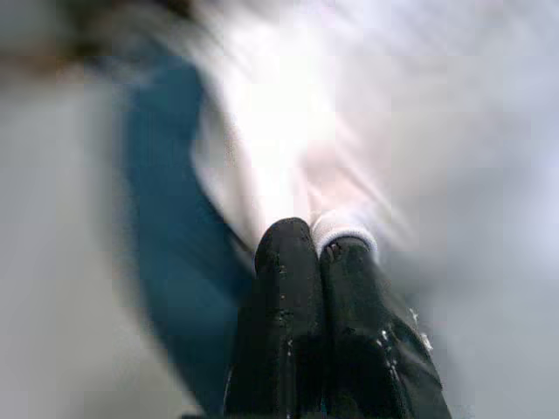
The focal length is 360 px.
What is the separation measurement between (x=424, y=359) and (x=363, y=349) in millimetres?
11

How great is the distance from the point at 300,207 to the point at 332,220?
0.059 feet

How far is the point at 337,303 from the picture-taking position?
6.5 centimetres

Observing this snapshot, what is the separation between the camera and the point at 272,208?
0.111m

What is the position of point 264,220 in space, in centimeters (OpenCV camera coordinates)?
(-0.6, 0.4, 10.8)

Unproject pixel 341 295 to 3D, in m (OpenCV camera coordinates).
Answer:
(0.011, 0.016, 0.066)

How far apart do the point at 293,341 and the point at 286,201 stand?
60 mm

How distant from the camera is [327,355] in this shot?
6.1cm

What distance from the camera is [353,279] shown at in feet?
0.223

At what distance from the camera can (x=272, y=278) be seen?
67 millimetres

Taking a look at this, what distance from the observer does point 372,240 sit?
8.7 centimetres

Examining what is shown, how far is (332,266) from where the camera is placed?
0.074 metres

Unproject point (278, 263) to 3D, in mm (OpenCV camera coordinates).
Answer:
(-1, 11, 71)

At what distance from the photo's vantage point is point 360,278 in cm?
6.8

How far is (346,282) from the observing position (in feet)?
0.222
